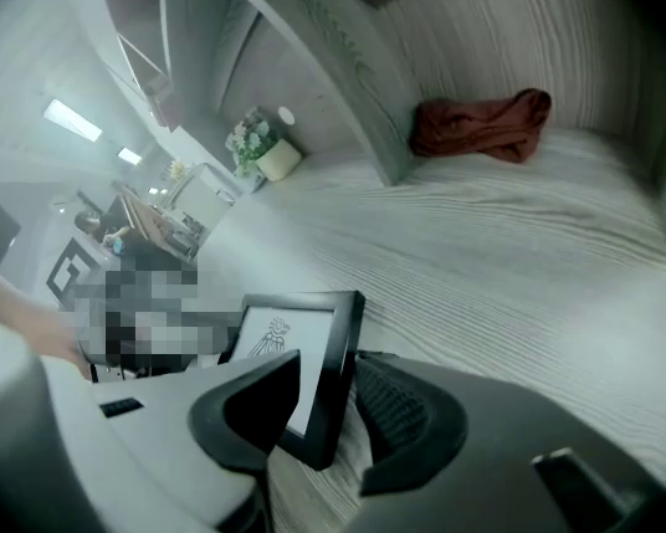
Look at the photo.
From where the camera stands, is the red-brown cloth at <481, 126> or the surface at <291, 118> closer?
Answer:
The red-brown cloth at <481, 126>.
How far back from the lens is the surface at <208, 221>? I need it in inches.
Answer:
54.8 inches.
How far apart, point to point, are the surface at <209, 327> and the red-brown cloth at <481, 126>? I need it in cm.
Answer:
30.9 centimeters.
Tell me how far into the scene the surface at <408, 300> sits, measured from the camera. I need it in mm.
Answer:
117 millimeters.
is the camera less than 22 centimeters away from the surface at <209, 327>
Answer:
Yep.
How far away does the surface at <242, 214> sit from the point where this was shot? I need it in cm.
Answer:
50.4 centimeters.
